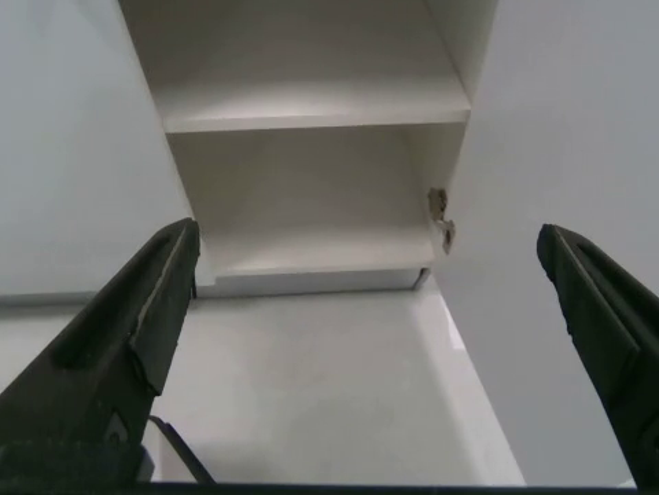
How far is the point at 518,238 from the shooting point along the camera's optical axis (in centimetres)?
45.3

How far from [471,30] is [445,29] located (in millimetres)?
111

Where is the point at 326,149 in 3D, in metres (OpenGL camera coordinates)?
(-0.007, 0.190, -0.868)

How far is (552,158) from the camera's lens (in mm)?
380

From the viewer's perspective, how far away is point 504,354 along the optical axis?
20.69 inches

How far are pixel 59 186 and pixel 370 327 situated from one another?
1.690 ft

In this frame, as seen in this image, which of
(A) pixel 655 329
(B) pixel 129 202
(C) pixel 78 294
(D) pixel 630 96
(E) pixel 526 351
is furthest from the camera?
(C) pixel 78 294

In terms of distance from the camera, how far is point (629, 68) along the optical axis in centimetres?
28.8

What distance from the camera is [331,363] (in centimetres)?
73.8

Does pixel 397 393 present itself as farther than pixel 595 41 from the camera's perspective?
Yes

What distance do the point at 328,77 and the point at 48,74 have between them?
31.6 centimetres

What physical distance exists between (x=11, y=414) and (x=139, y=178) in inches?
23.65

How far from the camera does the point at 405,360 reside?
0.737 metres

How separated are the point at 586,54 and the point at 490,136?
0.160 metres

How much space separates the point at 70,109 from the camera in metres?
0.526

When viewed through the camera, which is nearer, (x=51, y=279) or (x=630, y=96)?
(x=630, y=96)

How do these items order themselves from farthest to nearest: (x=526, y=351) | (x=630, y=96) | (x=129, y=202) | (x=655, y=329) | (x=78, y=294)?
(x=78, y=294) > (x=129, y=202) > (x=526, y=351) > (x=630, y=96) > (x=655, y=329)

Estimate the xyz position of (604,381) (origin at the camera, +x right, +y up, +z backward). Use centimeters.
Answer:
(5.7, -2.8, -9.2)

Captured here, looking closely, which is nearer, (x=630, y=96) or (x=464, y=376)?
(x=630, y=96)

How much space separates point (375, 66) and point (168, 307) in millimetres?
553

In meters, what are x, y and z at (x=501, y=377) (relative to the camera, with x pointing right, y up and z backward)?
(0.209, -0.158, -0.545)

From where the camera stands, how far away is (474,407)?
68.9cm

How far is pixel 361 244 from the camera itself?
2.459 ft
